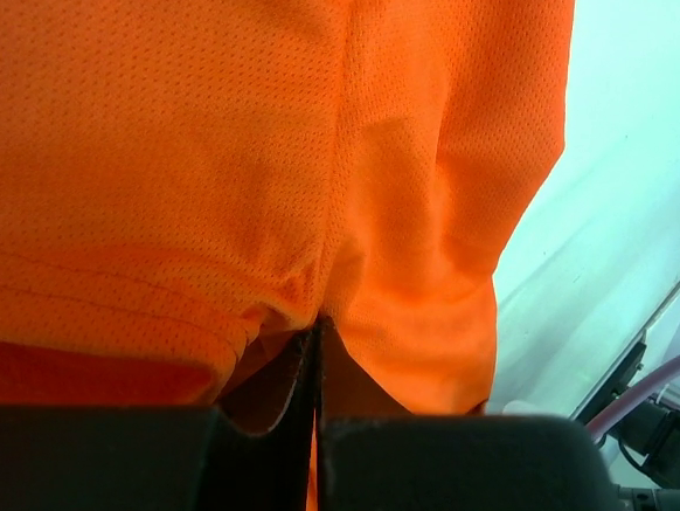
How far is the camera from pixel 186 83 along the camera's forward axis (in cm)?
9.4

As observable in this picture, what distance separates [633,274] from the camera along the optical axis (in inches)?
17.14

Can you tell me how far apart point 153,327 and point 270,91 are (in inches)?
2.33

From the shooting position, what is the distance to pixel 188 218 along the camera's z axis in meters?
0.105

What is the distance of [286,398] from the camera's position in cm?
8.2

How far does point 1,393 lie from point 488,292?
0.552 feet

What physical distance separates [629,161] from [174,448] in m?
0.333

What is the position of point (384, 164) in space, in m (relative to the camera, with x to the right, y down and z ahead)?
(0.013, -0.026, 0.131)

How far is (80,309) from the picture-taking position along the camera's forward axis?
9.5 cm

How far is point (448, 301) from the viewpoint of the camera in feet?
0.581

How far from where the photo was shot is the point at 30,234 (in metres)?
0.090

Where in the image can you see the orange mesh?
(188,159)

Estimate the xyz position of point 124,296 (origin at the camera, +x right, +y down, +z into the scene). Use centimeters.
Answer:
(-4.7, 0.9, 9.9)

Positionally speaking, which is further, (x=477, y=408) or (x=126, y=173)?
(x=477, y=408)

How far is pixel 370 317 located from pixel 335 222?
0.042 meters

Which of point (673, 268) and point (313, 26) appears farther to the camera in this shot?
point (673, 268)

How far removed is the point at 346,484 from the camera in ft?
0.108

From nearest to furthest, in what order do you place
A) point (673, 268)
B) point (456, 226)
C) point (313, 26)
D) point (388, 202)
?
1. point (313, 26)
2. point (388, 202)
3. point (456, 226)
4. point (673, 268)
